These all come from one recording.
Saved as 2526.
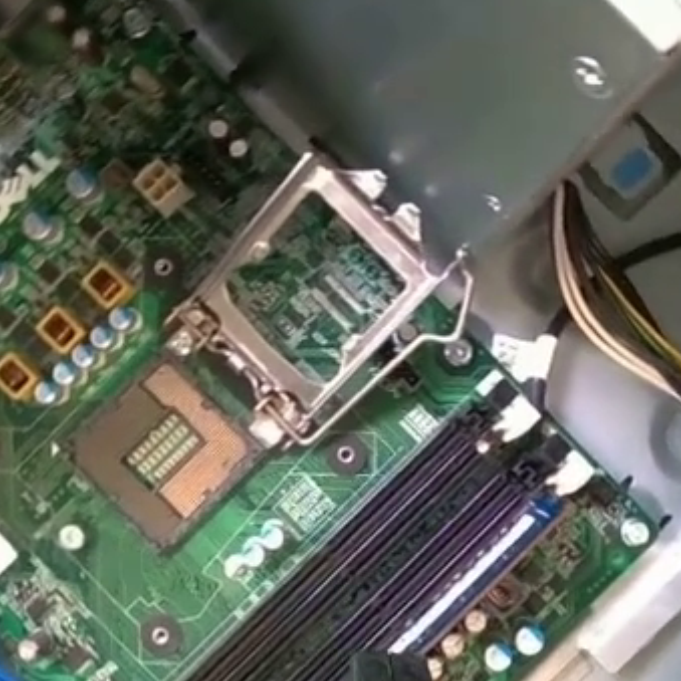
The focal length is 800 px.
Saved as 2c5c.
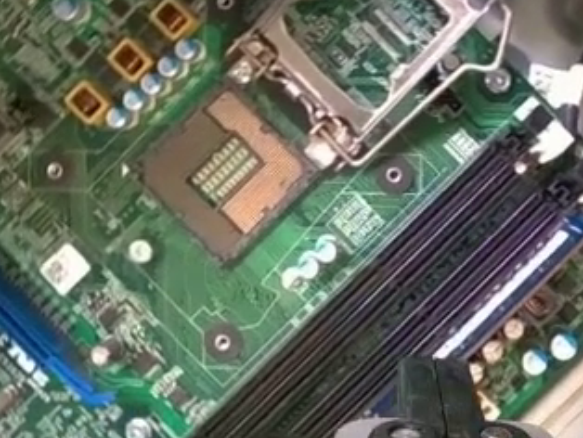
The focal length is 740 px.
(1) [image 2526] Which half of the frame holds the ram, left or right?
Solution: Right
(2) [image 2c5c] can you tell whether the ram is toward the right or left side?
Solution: Right
